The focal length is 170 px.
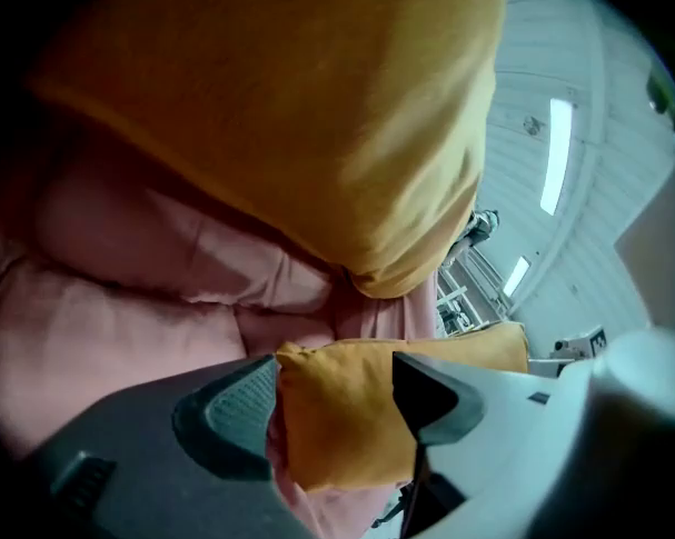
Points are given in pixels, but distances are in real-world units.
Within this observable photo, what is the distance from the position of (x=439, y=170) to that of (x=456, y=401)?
148 mm

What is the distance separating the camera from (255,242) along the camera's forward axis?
0.553ft

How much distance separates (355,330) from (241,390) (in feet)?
0.74

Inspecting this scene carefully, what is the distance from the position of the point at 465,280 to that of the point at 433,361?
5.10 metres

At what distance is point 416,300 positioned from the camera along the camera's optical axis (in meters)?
0.27

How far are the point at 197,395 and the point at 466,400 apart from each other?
0.282 feet

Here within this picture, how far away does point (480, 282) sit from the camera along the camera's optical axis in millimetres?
3570

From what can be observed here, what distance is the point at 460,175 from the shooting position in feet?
0.42

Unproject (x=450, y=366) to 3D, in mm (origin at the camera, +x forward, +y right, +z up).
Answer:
(57, 48, -40)

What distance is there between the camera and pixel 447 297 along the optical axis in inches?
142.37

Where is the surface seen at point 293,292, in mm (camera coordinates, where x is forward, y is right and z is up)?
(234, -64, -33)

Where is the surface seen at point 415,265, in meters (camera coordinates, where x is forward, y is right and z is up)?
(0.199, 0.097, 0.006)

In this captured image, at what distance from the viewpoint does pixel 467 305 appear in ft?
11.15

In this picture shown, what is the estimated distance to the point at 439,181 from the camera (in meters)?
0.12

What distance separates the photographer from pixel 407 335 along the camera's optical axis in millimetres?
249

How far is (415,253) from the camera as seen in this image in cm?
18.7

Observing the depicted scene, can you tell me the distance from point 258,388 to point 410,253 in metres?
0.19

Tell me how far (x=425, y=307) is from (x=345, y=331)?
146mm
